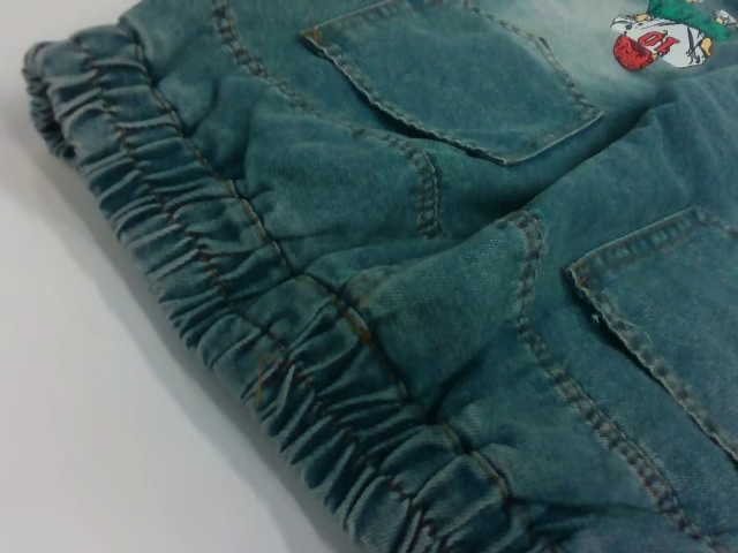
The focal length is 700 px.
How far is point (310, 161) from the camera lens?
0.884ft

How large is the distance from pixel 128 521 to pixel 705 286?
0.252 meters

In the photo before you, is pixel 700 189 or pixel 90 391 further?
pixel 700 189

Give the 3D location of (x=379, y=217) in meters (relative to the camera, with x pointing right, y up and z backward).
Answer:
(0.007, 0.024, -0.267)

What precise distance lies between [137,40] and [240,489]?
0.556ft

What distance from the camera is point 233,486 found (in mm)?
211

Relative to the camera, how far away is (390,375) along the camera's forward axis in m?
0.226

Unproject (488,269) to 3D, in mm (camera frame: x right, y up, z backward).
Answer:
(47, 4, -258)

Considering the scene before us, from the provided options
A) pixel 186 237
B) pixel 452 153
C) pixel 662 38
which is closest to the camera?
pixel 186 237

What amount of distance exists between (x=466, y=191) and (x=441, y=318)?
0.069m

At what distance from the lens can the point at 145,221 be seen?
0.775ft

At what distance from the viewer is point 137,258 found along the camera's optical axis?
232mm

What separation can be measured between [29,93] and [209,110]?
62mm

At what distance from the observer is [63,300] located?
0.227 m

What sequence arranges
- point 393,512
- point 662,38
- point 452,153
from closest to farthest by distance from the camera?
point 393,512 < point 452,153 < point 662,38

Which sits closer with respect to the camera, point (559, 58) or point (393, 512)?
point (393, 512)

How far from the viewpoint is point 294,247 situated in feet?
0.813

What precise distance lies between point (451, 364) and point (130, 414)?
103mm

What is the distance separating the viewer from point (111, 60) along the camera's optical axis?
0.827 feet

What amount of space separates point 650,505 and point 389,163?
153 mm

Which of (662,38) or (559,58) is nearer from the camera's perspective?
(559,58)

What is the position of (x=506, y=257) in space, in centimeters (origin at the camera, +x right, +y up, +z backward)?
(5.5, 0.8, -26.5)

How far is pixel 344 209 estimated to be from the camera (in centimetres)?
26.3
